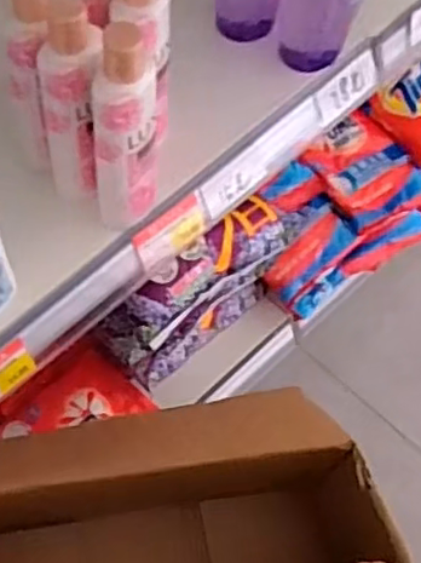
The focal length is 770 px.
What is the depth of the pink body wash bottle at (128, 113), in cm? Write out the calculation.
Edges: (120, 22), (127, 227)
Real size ≈ 14.7 cm
Size in the image = sqrt((127 - 120)^2 + (227 - 22)^2) = 205 px
Depth = focal length * real size / size in the image = 770 * 14.7 / 205 = 55.2 cm
